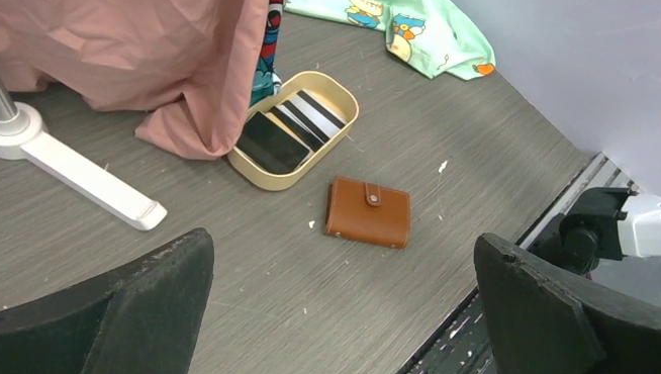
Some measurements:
| pixel (637, 101) camera range | 70 cm. |
| pixel (182, 335) z-depth | 12 cm. |
| depth of pixel (138, 280) | 10 cm. |
| pixel (601, 23) or pixel (215, 167) farther away | Pixel (601, 23). |
| farthest of pixel (267, 271) and pixel (24, 319) | Pixel (267, 271). |
